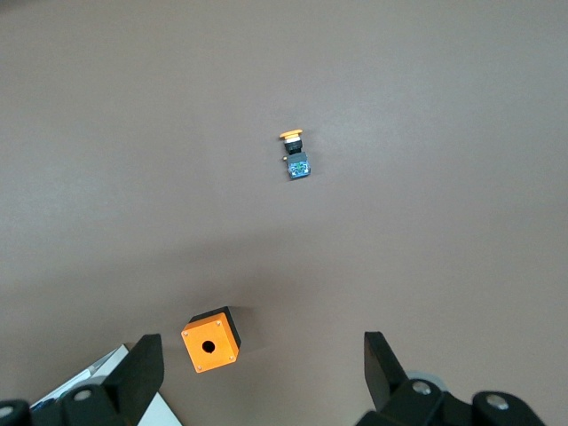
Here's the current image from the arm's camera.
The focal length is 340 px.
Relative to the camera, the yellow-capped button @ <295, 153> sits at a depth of 56.5 cm.
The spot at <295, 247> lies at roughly 60.8 cm from the camera.
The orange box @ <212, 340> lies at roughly 56.5 cm from the camera.
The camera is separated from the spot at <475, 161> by 58.3 cm.
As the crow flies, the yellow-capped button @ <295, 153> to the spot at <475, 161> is 30.8 cm.
